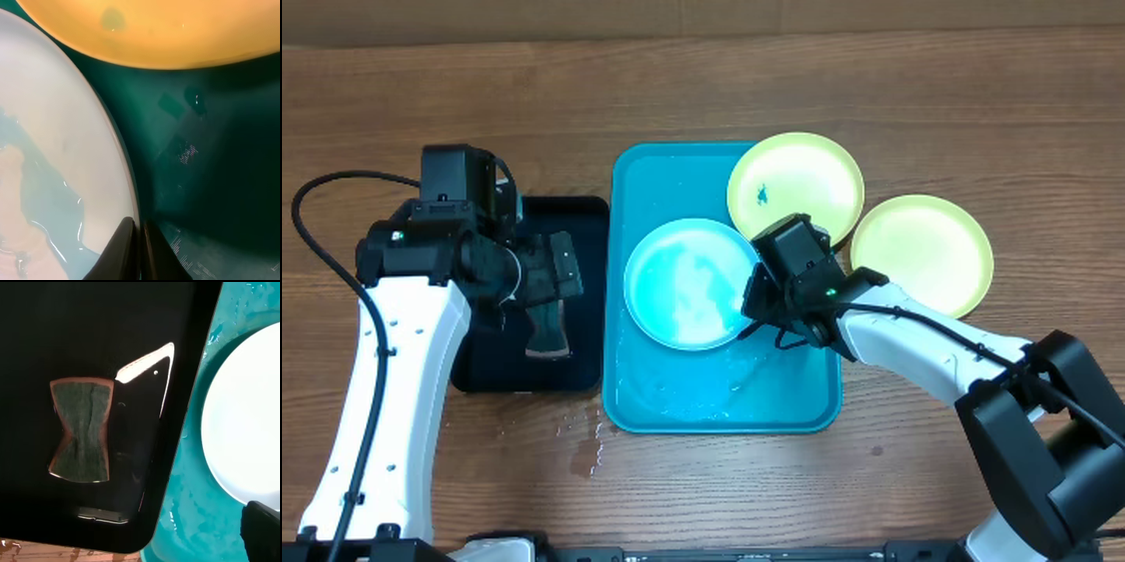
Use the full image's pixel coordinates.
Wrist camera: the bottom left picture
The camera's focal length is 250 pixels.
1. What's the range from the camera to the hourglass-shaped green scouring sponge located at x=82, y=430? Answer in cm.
Estimated at 21.4cm.
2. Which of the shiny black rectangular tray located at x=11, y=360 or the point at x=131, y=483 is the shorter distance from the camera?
Pretty sure it's the shiny black rectangular tray located at x=11, y=360.
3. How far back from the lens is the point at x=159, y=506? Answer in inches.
Approximately 9.0in.
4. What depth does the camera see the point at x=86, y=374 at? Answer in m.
About 0.227m.
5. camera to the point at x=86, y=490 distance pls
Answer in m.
Depth: 0.247m.
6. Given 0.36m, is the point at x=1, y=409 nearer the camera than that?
yep
